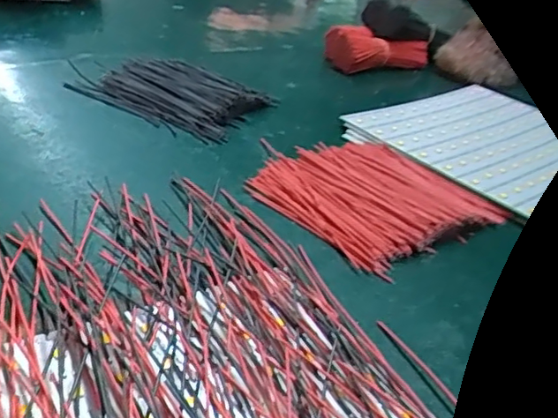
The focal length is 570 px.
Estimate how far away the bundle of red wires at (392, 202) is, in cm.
39.2
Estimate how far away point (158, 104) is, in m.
0.497
